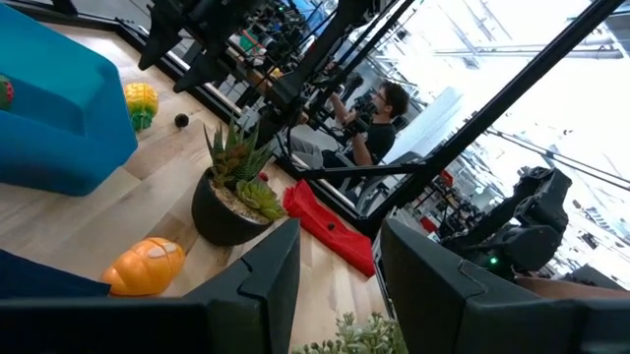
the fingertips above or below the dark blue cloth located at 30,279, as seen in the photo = above
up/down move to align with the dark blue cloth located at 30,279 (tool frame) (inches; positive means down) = 3.0
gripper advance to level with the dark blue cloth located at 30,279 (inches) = 2.9
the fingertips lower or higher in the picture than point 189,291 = higher
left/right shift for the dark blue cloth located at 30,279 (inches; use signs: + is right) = -7.8
